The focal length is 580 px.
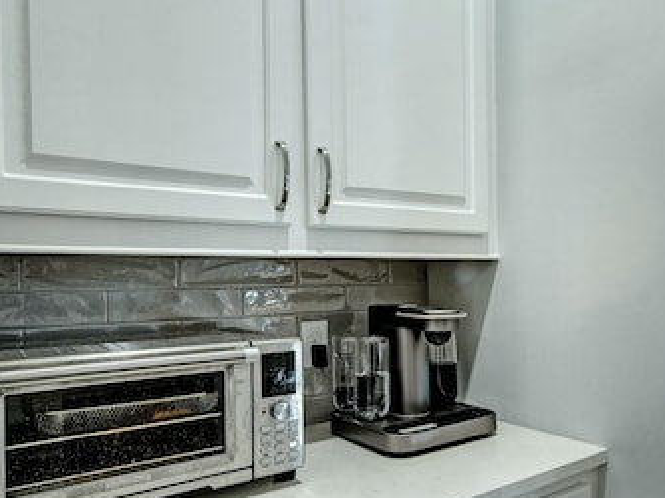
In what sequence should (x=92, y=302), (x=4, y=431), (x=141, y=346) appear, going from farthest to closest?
(x=92, y=302) > (x=141, y=346) > (x=4, y=431)

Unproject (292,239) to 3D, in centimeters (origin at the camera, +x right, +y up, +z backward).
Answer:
(-7, 2, -111)

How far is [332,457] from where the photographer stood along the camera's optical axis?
123 centimetres

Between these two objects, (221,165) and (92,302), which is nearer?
(221,165)

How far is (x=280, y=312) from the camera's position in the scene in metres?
1.45

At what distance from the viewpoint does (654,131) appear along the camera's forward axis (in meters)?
1.07

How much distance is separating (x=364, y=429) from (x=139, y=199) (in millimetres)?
676

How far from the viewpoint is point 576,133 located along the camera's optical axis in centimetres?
122

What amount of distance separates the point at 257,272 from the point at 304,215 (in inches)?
13.8

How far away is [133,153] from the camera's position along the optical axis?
966 mm

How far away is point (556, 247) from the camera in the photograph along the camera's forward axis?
126cm

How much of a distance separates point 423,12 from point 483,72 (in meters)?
0.21

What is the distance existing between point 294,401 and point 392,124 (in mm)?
600

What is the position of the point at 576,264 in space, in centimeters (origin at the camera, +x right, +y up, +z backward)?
(53, -3, -121)

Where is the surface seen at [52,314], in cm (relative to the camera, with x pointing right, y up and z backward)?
(-53, -13, -120)

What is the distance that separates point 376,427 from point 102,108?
0.80 metres

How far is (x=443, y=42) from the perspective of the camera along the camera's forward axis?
52.2 inches

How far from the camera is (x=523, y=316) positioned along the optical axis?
134 centimetres

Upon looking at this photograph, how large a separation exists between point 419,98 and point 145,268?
2.27 ft

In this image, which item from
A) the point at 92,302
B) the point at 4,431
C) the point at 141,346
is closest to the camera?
the point at 4,431

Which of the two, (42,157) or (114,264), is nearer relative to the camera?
(42,157)

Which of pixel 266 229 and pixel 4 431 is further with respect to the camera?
pixel 266 229

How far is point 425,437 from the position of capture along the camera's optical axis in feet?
3.90
